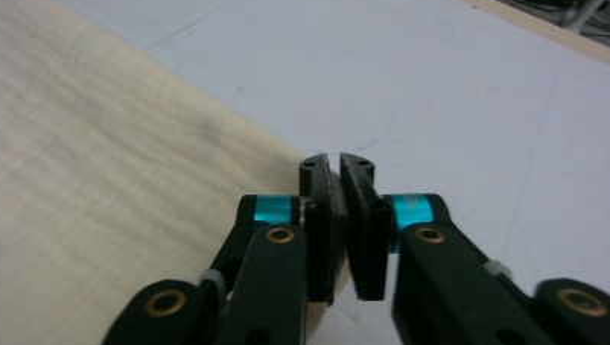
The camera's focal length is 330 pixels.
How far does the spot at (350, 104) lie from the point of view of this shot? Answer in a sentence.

Seen from the camera, the spot at (350, 104) lies at a depth of 18.1 cm.

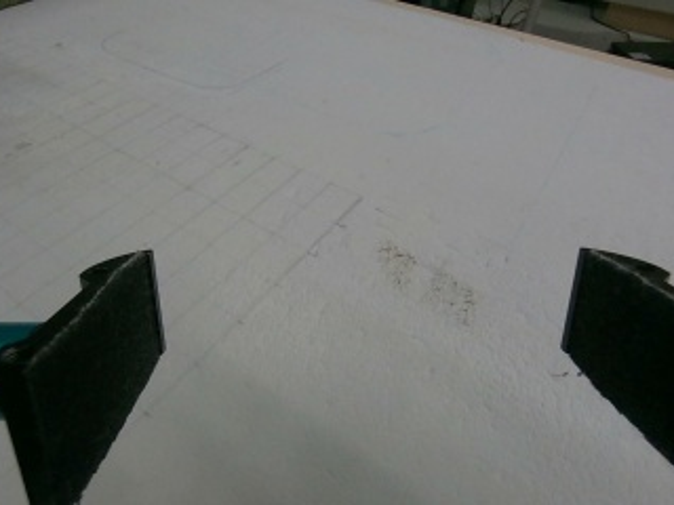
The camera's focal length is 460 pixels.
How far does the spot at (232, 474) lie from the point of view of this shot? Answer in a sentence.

Seen from the camera, the spot at (232, 474) lies at a depth of 14.4 cm.

